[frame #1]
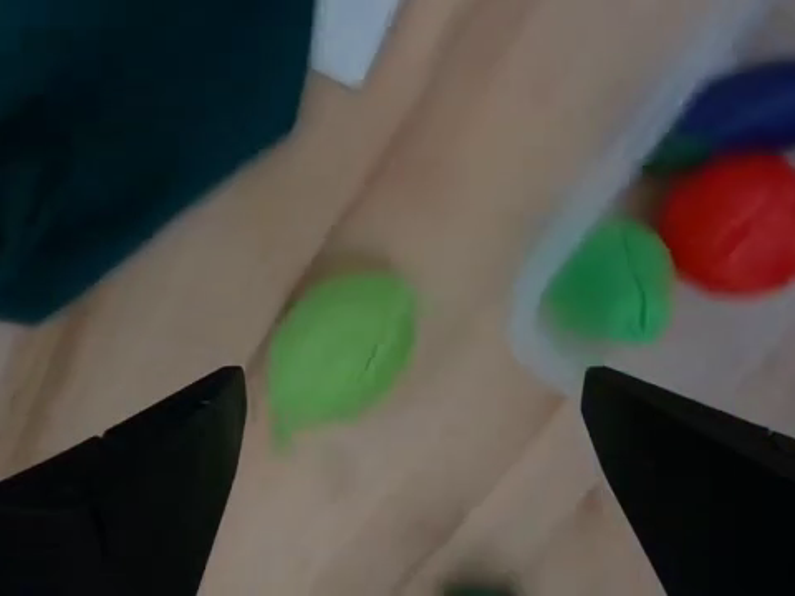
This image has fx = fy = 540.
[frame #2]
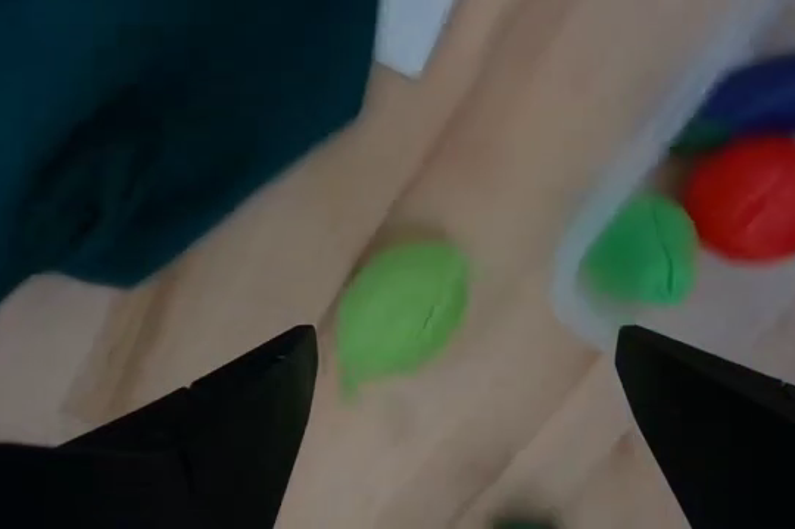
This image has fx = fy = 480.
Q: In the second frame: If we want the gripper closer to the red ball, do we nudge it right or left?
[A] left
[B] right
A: B
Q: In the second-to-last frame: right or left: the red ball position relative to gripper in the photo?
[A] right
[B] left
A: A
